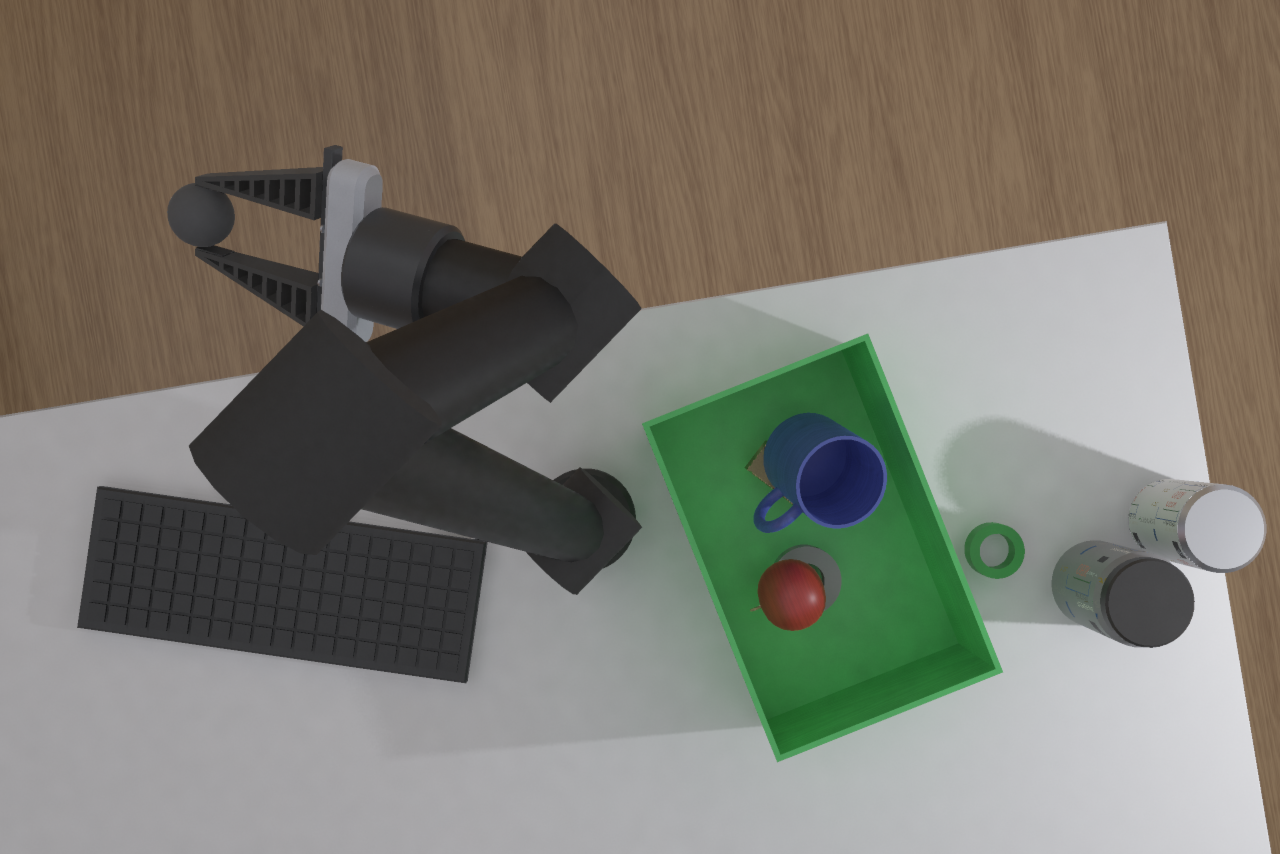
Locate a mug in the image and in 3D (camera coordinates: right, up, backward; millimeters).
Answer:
(827, 476), at (167, -44, -1076)

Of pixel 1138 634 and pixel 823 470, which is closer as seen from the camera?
pixel 1138 634

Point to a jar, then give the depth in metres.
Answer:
(1123,593), 0.986 metres

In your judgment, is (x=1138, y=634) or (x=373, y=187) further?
(x=1138, y=634)

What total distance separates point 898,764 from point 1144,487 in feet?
1.11

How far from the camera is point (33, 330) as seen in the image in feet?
6.57

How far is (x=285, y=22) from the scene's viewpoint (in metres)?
2.00

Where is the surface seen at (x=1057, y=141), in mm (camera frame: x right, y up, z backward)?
(690, 472, -2001)

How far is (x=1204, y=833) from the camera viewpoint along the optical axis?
111.5 cm

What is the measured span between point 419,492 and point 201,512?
60.6cm

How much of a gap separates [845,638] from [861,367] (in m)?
0.25

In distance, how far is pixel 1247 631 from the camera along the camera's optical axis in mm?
2003

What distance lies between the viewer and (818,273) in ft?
6.57

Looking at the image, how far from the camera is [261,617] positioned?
1.10m

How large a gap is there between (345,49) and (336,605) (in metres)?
1.22

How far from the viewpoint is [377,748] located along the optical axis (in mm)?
1114

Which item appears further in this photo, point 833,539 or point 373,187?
point 833,539

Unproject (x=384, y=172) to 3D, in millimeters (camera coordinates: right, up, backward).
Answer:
(-423, 421, -2002)

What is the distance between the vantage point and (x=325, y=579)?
1.10 meters
